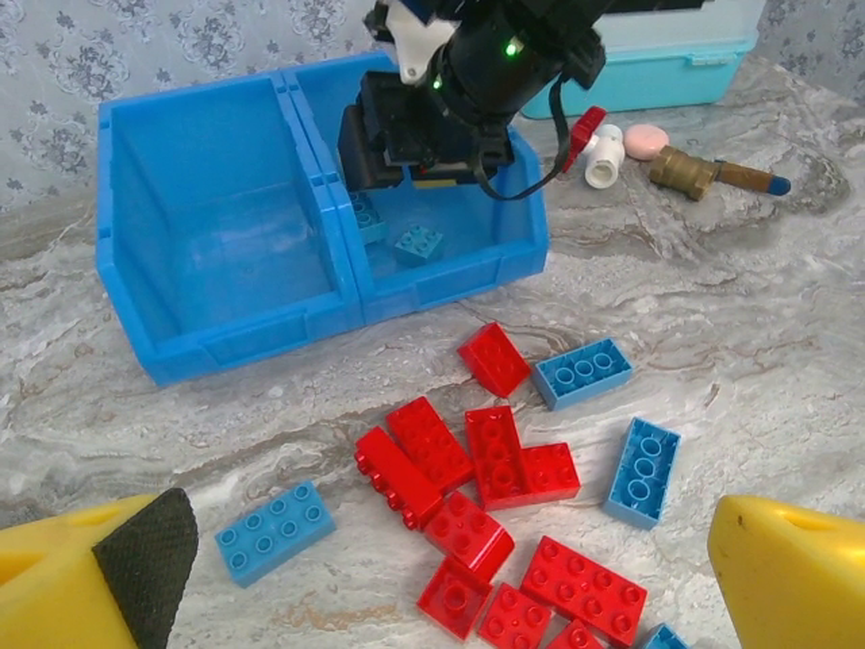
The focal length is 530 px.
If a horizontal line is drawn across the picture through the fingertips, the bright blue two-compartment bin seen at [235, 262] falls above it.
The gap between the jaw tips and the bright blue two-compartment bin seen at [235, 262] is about 432 mm.
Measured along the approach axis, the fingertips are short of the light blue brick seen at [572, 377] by 256 mm.
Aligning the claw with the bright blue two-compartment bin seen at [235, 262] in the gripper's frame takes 188 mm left and 82 mm down.
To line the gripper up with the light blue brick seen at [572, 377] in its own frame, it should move 90 mm right and 124 mm down.
